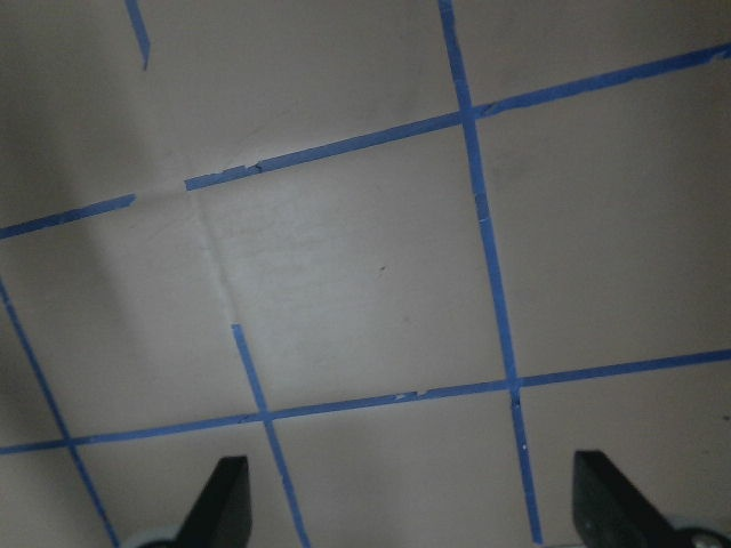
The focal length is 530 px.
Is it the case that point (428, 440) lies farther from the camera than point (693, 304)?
Yep
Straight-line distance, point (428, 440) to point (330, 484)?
4.7 inches
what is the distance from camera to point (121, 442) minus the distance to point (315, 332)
3.2 inches
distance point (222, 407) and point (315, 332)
5.4 inches
